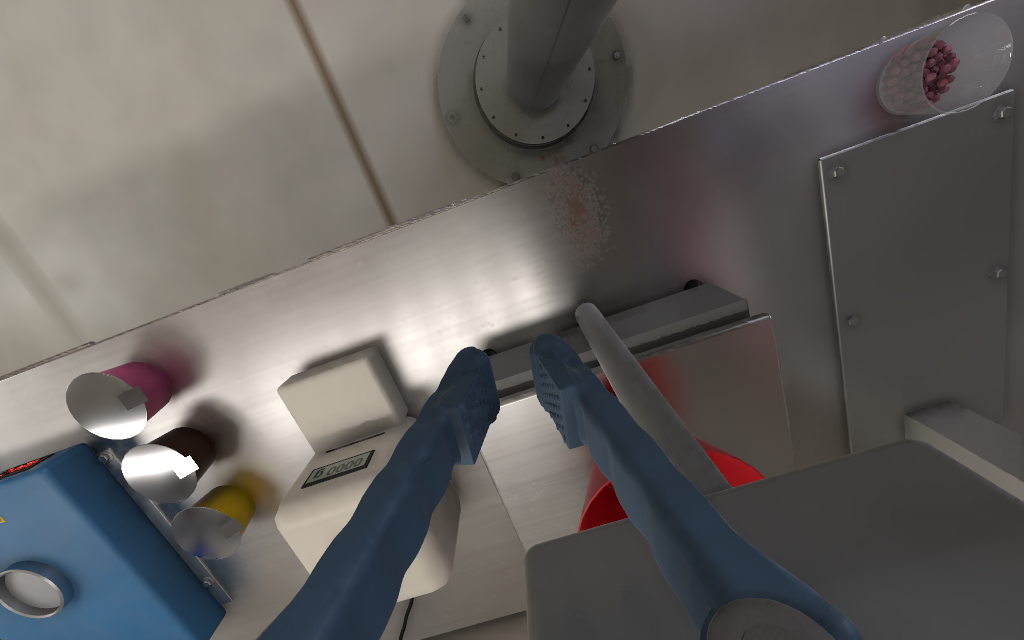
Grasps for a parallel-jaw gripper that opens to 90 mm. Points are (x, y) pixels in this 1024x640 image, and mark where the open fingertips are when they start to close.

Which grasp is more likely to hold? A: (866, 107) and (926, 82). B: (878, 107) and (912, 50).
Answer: A

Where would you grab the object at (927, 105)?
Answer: [[883, 116], [934, 24]]

